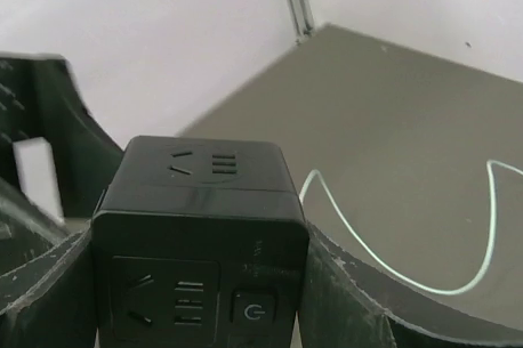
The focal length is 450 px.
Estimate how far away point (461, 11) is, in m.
0.64
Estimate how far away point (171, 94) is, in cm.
84.0
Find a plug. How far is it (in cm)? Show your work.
Pixel: (201, 233)
Opposite edges: (94, 251), (303, 261)
Size in pixels = sqrt((303 - 94)^2 + (261 - 251)^2) = 209 px
Actual size: about 5.7 cm
Depth = focal length * actual size / size in pixels = 450 * 5.7 / 209 = 12.3 cm
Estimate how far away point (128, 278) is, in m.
0.12
